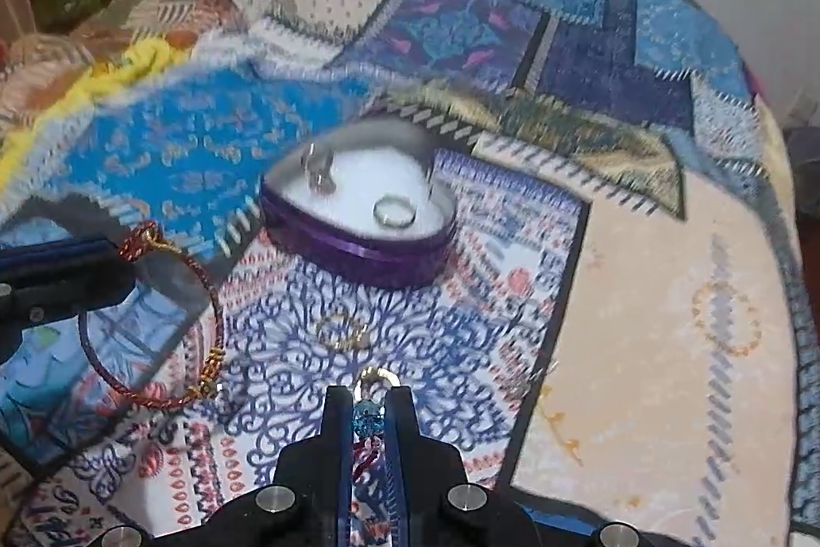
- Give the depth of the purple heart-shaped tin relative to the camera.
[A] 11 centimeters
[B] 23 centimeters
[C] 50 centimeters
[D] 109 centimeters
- B
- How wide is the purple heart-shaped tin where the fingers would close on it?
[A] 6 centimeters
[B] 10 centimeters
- B
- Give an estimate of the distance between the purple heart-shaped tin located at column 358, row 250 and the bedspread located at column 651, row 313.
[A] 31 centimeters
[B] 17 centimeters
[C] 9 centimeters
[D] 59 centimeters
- B
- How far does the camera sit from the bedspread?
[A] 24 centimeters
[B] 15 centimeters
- A
